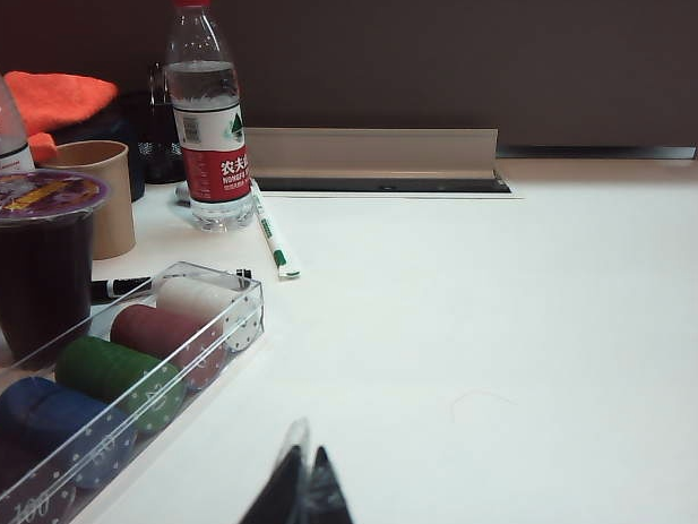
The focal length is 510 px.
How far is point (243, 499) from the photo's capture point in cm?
25.9

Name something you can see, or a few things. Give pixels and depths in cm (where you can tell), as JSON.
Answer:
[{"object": "green-printed pen", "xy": [269, 232], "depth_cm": 52.2}, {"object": "black-capped pen", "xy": [126, 286]}]

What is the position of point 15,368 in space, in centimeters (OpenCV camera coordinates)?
(-19.9, 6.3, 31.0)

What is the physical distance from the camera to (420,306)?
0.41 metres

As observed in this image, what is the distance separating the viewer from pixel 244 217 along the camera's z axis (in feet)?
1.78

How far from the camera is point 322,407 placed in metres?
0.31

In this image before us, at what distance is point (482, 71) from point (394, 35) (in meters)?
0.13

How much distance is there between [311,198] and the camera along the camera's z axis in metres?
0.61

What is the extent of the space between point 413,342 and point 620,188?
0.43 m

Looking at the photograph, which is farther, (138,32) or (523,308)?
(138,32)

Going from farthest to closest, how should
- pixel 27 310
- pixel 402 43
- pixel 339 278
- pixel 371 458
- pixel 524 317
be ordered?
pixel 402 43 → pixel 339 278 → pixel 524 317 → pixel 27 310 → pixel 371 458

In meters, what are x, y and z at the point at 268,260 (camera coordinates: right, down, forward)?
(-0.075, -0.001, 0.479)

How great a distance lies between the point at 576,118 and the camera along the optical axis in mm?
716

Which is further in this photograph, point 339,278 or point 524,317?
point 339,278

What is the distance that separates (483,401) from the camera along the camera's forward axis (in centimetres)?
31.9

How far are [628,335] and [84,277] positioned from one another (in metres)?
0.38

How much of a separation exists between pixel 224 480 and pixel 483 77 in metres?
0.60

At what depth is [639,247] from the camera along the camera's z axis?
50.1 cm
